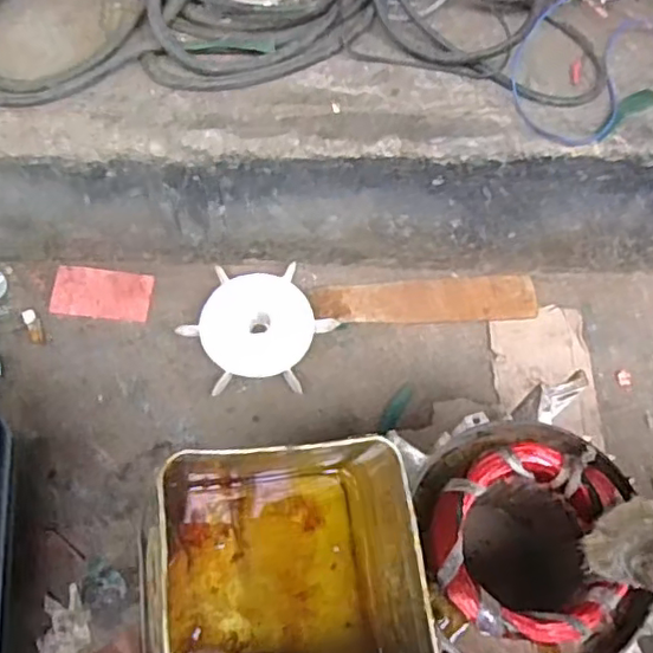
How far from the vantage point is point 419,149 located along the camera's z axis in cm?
51.6

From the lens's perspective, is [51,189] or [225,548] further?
[51,189]

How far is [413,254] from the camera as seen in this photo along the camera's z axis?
0.642m

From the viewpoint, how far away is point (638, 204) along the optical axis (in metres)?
0.576

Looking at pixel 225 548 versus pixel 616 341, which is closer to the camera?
pixel 225 548

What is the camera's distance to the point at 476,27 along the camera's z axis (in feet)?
1.844

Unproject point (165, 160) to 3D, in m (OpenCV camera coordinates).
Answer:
(-0.122, -0.125, 0.519)

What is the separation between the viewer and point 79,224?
1.942 feet

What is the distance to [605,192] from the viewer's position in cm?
56.1

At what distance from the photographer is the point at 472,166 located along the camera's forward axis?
528 mm

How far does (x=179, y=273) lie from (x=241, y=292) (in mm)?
74

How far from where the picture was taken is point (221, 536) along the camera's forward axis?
364 millimetres

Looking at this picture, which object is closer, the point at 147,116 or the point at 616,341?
the point at 147,116

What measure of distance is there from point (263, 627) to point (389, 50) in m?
0.434

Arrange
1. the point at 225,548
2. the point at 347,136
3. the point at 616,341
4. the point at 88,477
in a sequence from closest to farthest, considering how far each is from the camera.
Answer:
the point at 225,548, the point at 347,136, the point at 88,477, the point at 616,341

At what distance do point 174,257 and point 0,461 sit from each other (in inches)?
10.19

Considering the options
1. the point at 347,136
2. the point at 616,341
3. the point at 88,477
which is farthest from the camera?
the point at 616,341

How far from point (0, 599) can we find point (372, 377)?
0.334 m

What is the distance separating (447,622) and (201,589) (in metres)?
0.154

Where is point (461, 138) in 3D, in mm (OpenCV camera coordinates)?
(102, -142, 518)

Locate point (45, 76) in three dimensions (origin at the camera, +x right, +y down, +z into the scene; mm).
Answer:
(-215, -191, 529)

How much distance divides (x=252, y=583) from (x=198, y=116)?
340mm

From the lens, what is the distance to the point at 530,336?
2.099ft
